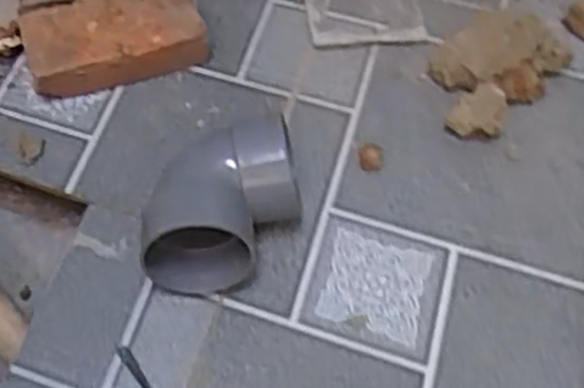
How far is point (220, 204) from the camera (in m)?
0.560
